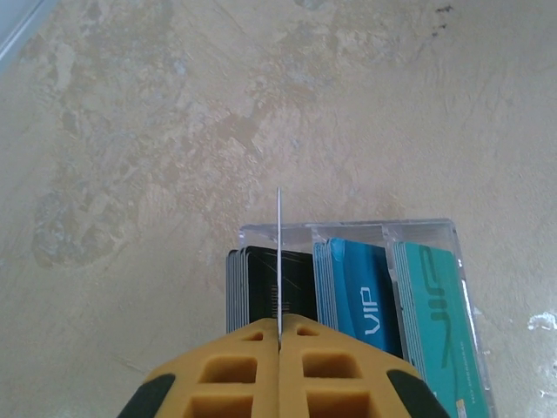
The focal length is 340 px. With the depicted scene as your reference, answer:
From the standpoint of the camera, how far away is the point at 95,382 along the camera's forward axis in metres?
0.204

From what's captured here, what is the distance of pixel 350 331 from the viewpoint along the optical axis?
0.466 ft

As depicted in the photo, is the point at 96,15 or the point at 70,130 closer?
the point at 70,130

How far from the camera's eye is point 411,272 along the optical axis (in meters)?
0.155

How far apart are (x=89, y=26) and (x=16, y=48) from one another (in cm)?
7.1

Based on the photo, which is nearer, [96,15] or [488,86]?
[488,86]

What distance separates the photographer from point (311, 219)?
21.7 centimetres

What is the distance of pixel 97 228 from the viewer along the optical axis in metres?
0.236

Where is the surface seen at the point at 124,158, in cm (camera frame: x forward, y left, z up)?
(25.1, 11.2, 3.6)

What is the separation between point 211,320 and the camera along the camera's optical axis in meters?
0.206

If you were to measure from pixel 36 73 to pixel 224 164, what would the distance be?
19.9cm

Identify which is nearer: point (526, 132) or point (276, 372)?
point (276, 372)

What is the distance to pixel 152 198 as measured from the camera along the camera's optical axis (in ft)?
0.780

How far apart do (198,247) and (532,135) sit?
8.90 inches

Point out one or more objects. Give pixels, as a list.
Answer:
- clear tray [348,230]

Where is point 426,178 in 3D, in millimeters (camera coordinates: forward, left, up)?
(215, -97, 18)

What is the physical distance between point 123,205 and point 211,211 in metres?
0.065

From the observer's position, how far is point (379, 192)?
216 millimetres
